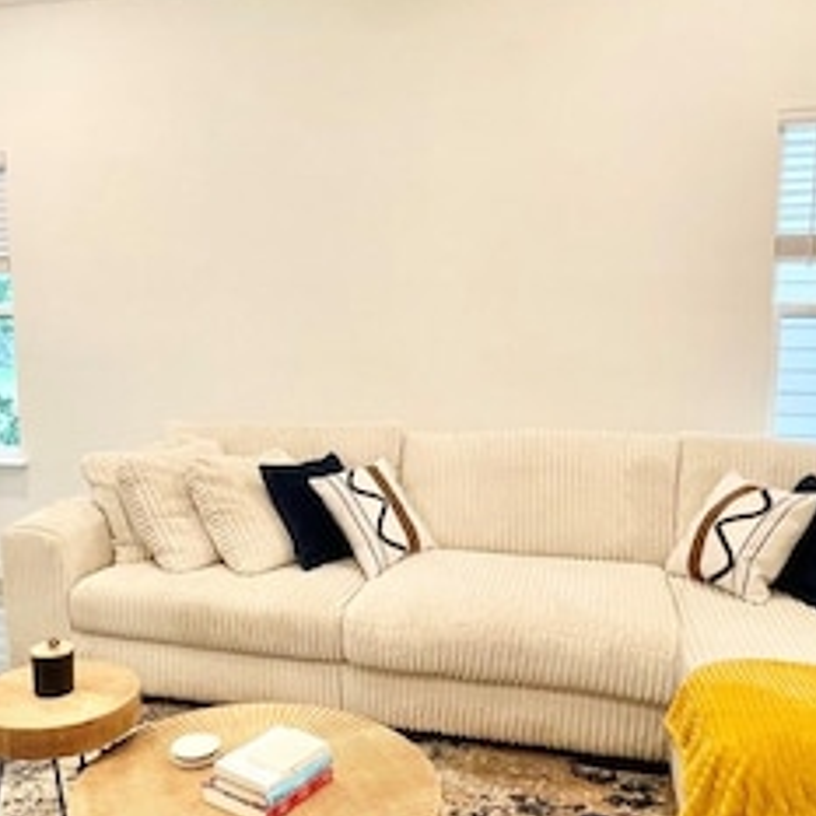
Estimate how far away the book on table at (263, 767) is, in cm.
178.9
